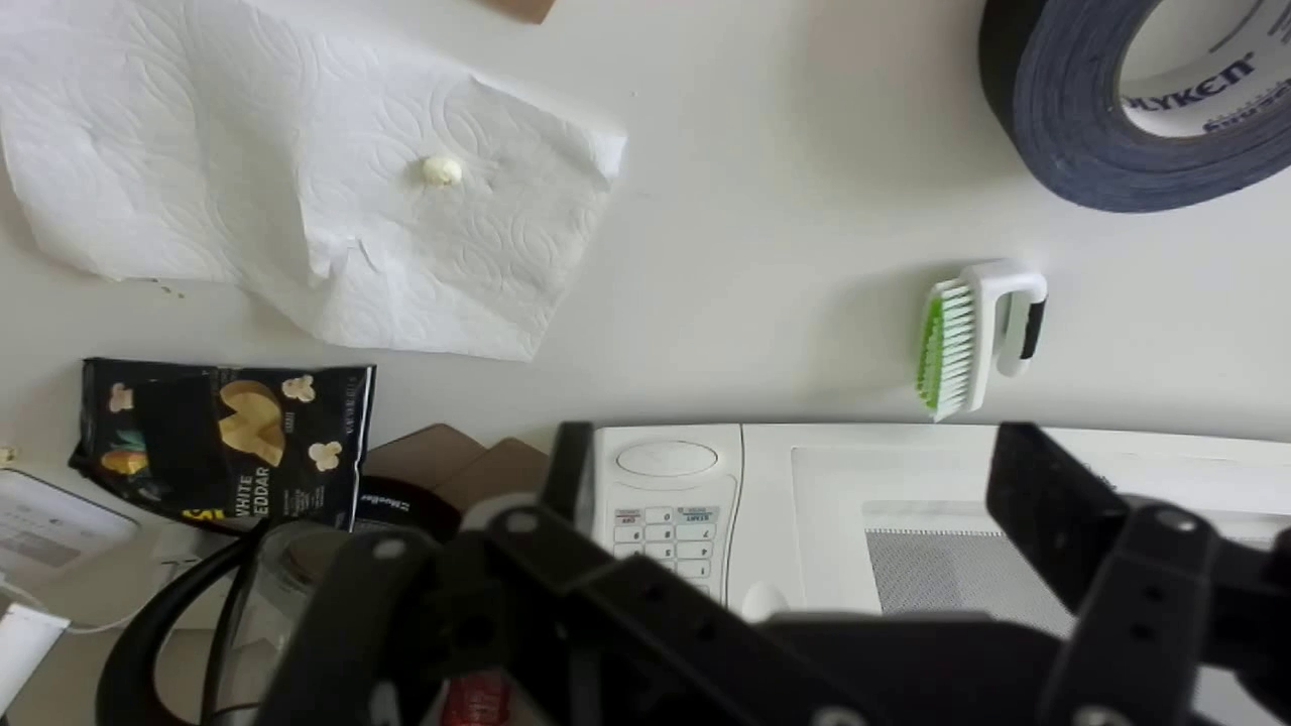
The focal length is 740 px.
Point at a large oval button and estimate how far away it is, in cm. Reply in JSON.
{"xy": [668, 458], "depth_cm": 47.4}
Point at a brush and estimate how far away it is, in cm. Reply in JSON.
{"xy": [963, 339], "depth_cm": 41.5}
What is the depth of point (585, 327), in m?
0.447
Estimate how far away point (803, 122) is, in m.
0.344
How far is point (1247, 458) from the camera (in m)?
0.491
